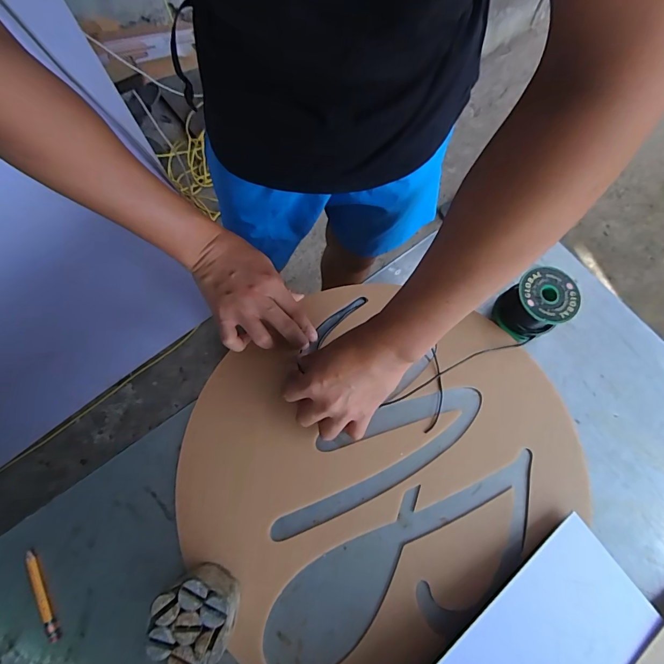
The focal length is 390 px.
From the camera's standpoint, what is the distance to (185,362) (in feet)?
3.96

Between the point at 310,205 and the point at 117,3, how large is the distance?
1.27 m

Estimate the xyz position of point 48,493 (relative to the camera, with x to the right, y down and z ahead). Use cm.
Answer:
(-78.4, 44.7, 107.6)

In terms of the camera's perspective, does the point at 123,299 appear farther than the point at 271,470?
Yes

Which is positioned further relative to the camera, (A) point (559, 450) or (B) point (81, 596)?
(A) point (559, 450)

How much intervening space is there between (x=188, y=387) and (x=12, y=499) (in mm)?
536

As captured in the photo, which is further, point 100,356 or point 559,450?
point 100,356

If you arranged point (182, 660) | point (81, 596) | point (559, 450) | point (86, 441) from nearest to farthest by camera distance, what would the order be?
point (182, 660), point (81, 596), point (559, 450), point (86, 441)

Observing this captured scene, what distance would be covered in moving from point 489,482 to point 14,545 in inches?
20.05

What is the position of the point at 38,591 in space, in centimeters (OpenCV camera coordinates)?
(-28.9, 25.6, 38.4)

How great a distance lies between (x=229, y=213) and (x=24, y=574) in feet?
1.70

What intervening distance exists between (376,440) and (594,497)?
25.0 cm

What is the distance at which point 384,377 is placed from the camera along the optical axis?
0.38 metres

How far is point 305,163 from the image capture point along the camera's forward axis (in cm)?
50.0

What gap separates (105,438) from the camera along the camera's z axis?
113.1 centimetres

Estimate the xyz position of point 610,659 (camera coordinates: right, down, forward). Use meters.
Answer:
(0.267, 0.314, 0.373)

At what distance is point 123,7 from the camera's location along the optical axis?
128.1cm

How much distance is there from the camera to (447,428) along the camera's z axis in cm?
45.2

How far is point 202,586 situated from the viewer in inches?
13.84

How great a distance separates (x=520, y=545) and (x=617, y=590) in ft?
0.32

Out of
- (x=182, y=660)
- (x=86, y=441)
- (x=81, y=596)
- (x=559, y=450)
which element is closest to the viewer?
(x=182, y=660)

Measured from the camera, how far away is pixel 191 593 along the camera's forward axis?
350 millimetres

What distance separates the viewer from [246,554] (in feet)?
1.32
